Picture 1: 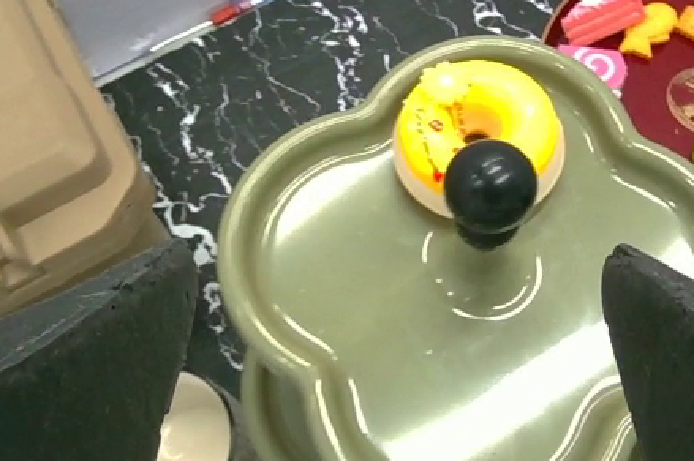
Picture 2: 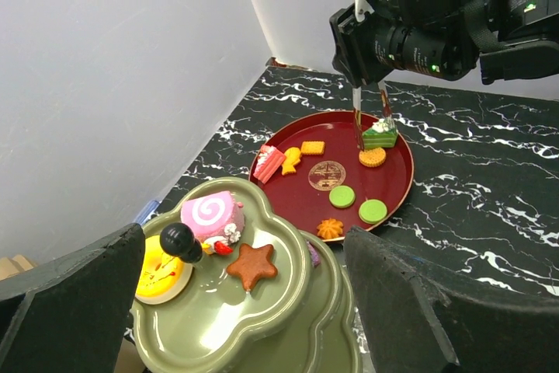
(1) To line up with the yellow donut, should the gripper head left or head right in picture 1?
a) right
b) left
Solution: a)
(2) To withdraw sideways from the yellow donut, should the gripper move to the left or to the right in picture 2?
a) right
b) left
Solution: a)
